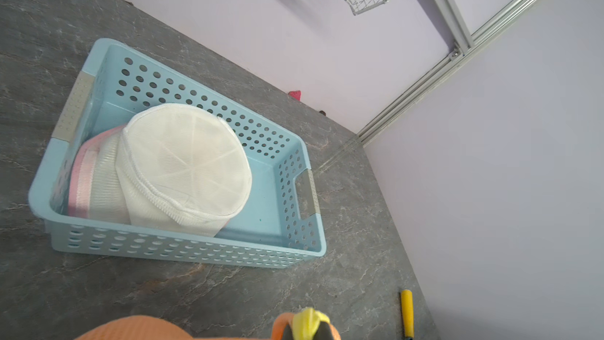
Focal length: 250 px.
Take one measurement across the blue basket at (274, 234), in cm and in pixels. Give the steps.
True size ≈ 22.2 cm
Edges: (159, 259), (230, 99)
Size in pixels = √((230 - 159)² + (259 - 99)²) = 175 px
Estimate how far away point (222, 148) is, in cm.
35.7
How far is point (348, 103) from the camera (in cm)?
77.7
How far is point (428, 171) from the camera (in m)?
0.733
